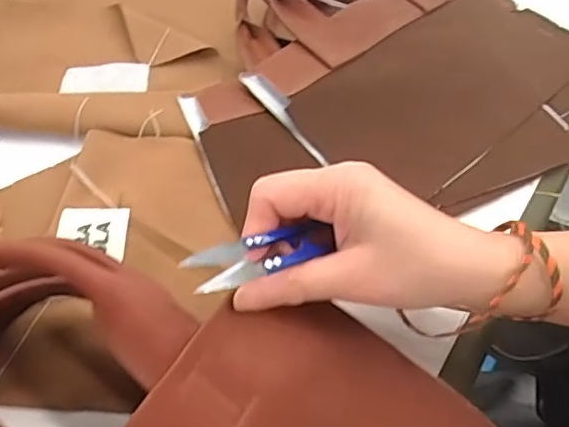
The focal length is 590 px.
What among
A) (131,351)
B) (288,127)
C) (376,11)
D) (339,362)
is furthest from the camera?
(376,11)

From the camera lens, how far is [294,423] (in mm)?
278

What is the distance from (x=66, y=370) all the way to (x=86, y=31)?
0.993 ft

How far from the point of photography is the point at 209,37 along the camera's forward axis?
48.4cm

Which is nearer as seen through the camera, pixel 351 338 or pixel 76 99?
pixel 351 338

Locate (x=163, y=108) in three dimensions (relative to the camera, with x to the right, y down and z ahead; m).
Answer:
(-0.089, -0.077, 0.424)

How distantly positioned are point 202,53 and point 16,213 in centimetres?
19.9

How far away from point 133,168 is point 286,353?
175 mm

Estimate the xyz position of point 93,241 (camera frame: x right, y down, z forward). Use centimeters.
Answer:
(-11.8, 1.7, 36.3)

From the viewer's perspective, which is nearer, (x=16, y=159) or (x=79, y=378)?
(x=79, y=378)

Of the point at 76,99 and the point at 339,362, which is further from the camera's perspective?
the point at 76,99

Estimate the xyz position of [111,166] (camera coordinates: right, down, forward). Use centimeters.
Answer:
(-11.6, -3.2, 39.0)

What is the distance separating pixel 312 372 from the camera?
0.947 feet

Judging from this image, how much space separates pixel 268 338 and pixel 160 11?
343 millimetres

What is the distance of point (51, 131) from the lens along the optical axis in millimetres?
419

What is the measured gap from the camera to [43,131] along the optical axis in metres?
0.418

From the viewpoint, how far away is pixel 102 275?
0.845 feet

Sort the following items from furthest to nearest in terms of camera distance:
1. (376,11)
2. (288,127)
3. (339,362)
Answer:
(376,11) → (288,127) → (339,362)

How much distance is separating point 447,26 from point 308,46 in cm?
11.6

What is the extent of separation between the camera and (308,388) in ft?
0.937

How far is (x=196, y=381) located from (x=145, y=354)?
2.5 cm

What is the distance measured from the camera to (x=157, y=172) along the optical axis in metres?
0.392

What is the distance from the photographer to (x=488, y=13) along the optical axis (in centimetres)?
48.9
